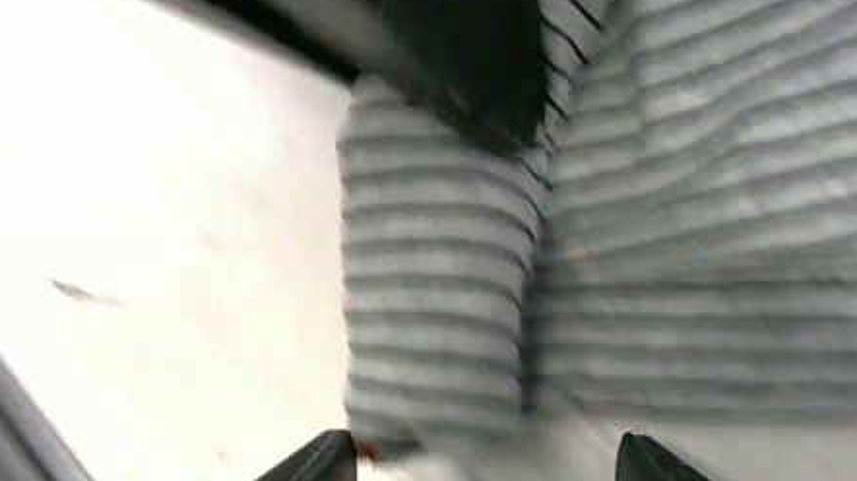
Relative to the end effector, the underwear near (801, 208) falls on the right.
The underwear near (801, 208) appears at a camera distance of 13.3 cm.
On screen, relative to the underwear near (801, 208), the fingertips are lower.
